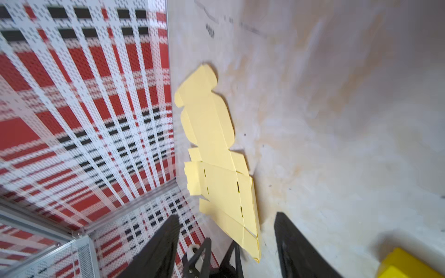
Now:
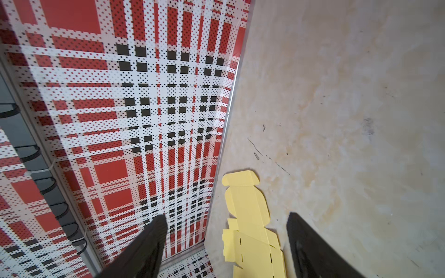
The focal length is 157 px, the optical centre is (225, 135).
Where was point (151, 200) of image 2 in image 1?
[78, 136]
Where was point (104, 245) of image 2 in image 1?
[25, 197]
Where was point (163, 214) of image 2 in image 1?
[109, 154]
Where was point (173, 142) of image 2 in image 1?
[72, 32]
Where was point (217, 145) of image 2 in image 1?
[164, 49]
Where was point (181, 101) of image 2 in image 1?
out of view
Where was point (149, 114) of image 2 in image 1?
out of view
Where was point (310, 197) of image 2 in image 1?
[305, 70]
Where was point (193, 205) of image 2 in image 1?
[152, 141]
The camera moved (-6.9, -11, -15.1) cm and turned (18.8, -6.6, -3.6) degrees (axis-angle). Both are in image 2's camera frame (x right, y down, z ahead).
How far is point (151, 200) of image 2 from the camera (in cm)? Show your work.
Same point in image 1: (78, 136)
Lens distortion: small
Without the rotation = (78, 136) rotated by (-18.8, 6.6, 3.6) degrees = (102, 178)
Parallax in x = 102 − 151 = -49 px
Pixels from centre = 102 − 225 = -123 px
Depth = (focal length × move right − pixels from centre × move ahead) / parallax = (157 × (-6.9) − (-123) × (-15.1)) / (-49) = (-1083.3 − 1857.3) / (-49) = -2940.6 / (-49) = 60.0 cm
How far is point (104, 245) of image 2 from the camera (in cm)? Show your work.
Same point in image 1: (25, 197)
Lens distortion: small, but non-square pixels can throw off triangulation
Depth by eye ≈ 57.0 cm
